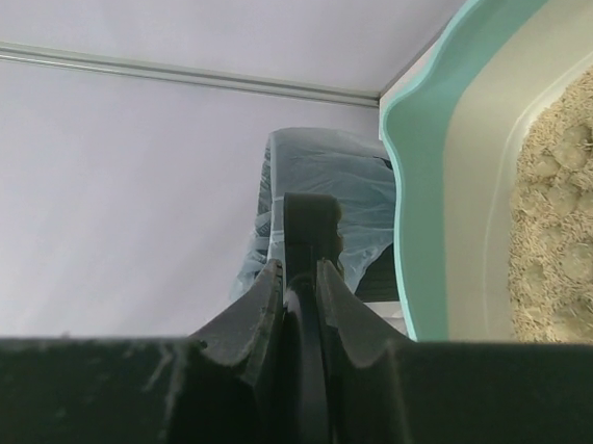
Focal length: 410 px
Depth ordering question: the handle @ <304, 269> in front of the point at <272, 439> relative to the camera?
No
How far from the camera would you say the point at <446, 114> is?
It's roughly 16.9 inches from the lens.
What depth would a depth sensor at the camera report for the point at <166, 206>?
I'd estimate 35.0 inches.
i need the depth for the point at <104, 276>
Roughly 33.6 inches from the viewpoint.
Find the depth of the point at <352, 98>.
Depth: 38.1 inches.
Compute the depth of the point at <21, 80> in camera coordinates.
About 34.1 inches from the camera.
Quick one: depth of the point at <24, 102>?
Estimated at 33.9 inches.
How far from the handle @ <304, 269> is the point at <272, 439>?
It comes to 3.3 inches.
